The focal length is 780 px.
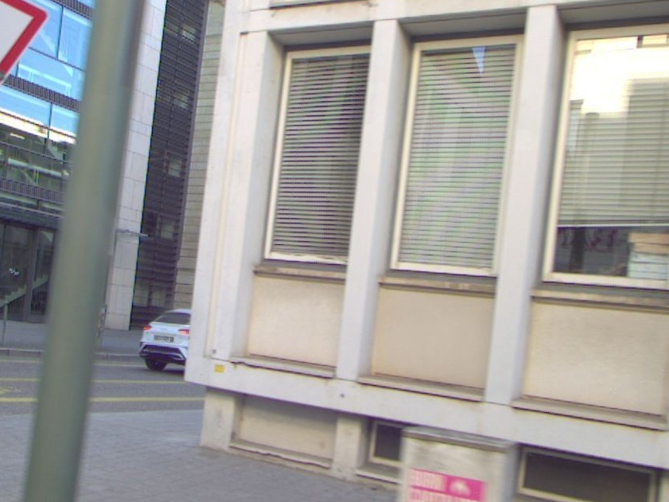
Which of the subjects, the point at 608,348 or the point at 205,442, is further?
the point at 205,442

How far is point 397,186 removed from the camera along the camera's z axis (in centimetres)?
702

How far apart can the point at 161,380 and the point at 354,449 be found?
366 inches

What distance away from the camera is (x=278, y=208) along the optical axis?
7575 millimetres

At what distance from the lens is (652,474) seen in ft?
19.4

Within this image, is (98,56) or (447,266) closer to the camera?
(98,56)

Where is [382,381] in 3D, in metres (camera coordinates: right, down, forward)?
(0.40, 1.07, 6.68)

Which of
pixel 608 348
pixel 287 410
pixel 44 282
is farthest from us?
pixel 44 282

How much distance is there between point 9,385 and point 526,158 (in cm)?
855

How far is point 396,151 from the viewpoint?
23.0 ft

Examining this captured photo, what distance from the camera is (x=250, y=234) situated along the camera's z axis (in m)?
7.41

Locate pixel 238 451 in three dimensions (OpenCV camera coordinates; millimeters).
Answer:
(-908, 1822, 7228)

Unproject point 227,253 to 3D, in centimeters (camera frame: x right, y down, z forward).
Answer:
(-101, 3, 740)

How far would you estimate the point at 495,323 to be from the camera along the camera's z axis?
6.39m

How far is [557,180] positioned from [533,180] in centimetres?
30

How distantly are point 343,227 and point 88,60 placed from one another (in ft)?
15.7

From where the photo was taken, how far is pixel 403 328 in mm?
6803

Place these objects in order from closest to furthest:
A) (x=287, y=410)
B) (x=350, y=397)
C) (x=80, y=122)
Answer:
(x=80, y=122) → (x=350, y=397) → (x=287, y=410)

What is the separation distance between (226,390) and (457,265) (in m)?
2.38

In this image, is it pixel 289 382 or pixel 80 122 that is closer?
pixel 80 122

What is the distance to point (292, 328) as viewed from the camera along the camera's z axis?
287 inches

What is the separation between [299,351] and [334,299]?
0.58 m

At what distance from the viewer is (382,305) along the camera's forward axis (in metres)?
6.94
